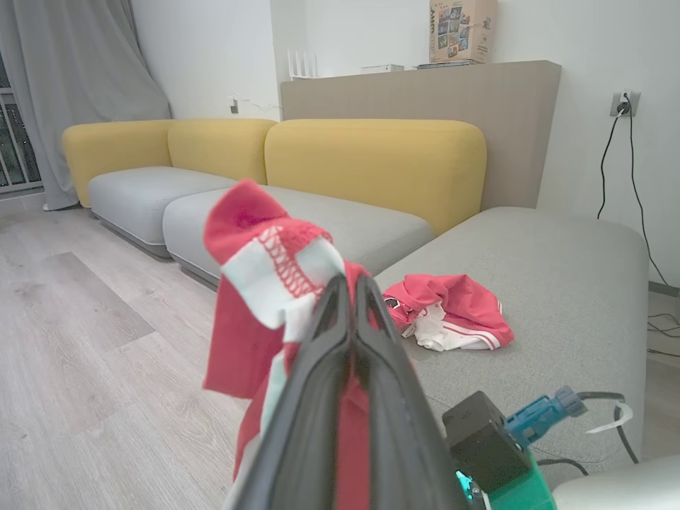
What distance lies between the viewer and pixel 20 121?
2.83m

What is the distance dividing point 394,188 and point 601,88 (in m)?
0.91

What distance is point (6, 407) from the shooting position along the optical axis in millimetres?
965

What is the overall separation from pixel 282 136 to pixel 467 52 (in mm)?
983

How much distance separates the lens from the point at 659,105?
1.16 meters

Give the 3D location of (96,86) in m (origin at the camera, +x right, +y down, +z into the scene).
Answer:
(-2.002, -1.392, 2.859)

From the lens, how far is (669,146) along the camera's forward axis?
46.20 inches

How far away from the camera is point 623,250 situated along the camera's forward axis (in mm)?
919

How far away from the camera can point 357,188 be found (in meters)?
1.55

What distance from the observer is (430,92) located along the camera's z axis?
1.51 metres

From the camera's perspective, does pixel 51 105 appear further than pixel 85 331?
Yes

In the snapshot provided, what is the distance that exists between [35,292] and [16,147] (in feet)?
6.90

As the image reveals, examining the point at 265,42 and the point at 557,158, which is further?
the point at 265,42

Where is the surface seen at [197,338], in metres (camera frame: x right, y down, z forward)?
(-0.484, 0.284, 1.223)

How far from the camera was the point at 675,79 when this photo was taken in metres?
1.11

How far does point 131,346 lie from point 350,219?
85.2 cm

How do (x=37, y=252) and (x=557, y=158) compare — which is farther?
(x=37, y=252)

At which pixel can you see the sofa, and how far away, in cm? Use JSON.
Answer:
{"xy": [552, 293], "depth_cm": 67.7}
